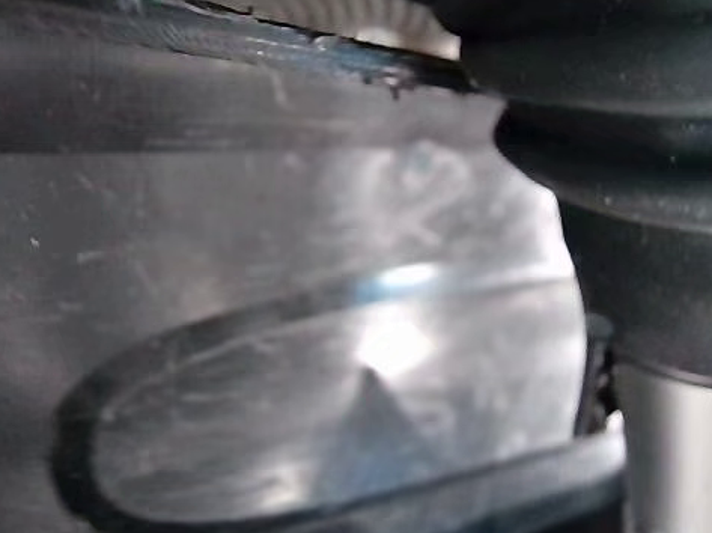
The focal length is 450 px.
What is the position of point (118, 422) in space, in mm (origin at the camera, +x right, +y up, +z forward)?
(-63, -41, 121)

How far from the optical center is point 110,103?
9.4 centimetres

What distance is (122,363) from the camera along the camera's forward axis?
11.7 centimetres

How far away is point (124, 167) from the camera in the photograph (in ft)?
0.336

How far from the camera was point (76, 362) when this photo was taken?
112 mm

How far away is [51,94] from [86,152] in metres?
0.013

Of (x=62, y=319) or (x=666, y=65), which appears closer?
(x=666, y=65)

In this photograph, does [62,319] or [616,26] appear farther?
[62,319]

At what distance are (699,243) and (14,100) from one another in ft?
0.399

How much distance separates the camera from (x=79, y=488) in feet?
0.415

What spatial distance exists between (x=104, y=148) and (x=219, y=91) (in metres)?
0.027

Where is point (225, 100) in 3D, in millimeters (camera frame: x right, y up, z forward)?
(-29, 37, 102)

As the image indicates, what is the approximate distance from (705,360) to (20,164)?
13.4cm

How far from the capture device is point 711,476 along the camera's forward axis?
0.088 meters

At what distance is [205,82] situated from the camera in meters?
0.098

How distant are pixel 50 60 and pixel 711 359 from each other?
130 mm

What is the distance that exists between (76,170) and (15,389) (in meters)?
0.053

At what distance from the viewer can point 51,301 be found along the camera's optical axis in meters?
0.105

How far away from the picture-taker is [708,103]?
51mm

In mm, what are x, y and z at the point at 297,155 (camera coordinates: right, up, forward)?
(-15, 28, 117)
